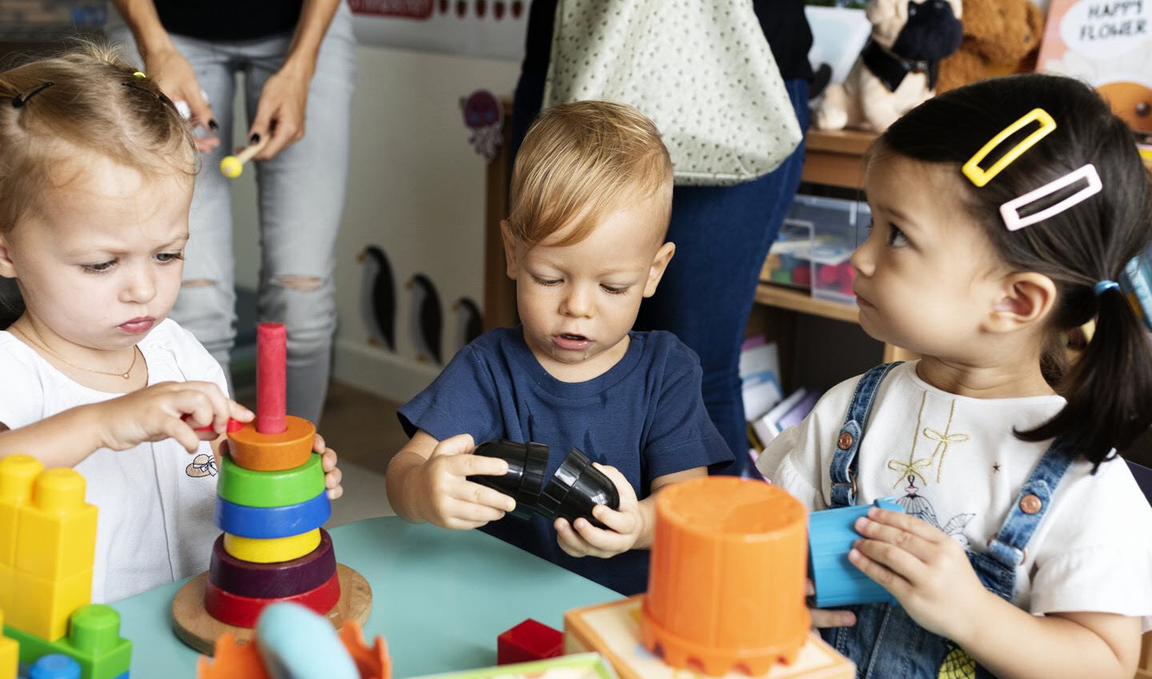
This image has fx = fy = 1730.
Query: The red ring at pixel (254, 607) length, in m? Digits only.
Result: 0.10
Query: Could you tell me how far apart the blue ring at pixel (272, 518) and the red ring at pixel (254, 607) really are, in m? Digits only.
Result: 0.06
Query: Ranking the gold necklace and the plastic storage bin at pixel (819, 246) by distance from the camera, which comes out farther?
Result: plastic storage bin
